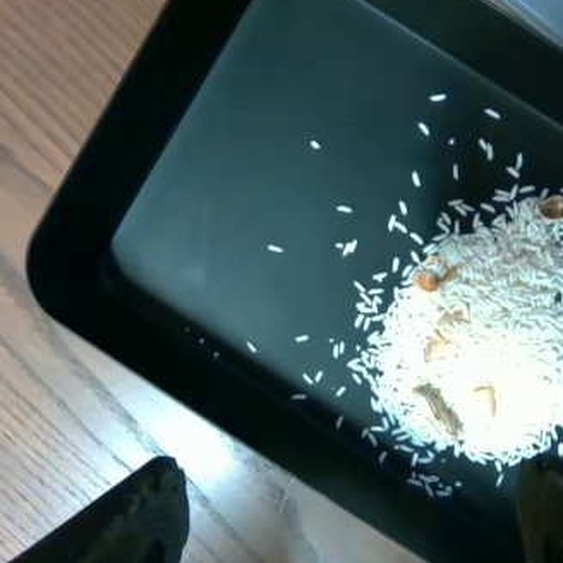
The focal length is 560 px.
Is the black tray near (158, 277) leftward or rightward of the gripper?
left
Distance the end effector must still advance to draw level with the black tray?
158 millimetres
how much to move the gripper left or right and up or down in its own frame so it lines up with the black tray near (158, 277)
left by 85 millimetres / down by 35 millimetres
